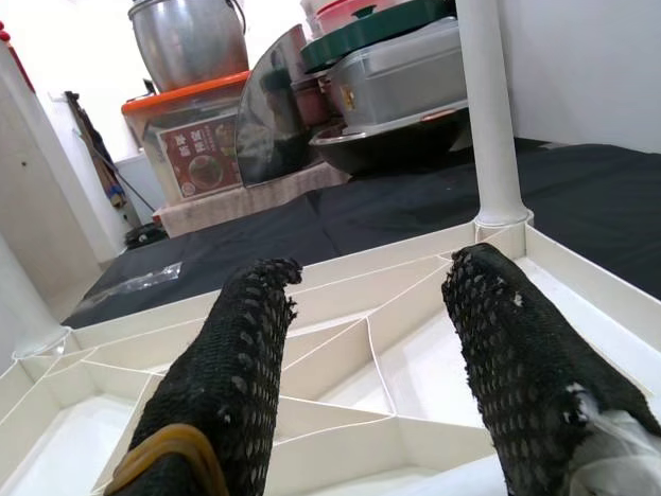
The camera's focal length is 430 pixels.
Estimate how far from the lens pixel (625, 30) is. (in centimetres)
approx. 51.9 cm
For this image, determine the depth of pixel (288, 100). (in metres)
approx. 1.052 m
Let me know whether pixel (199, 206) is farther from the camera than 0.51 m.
yes
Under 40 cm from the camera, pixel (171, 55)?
no
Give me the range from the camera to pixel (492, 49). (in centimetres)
approx. 34.9 cm
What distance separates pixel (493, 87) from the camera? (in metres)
approx. 0.359 m
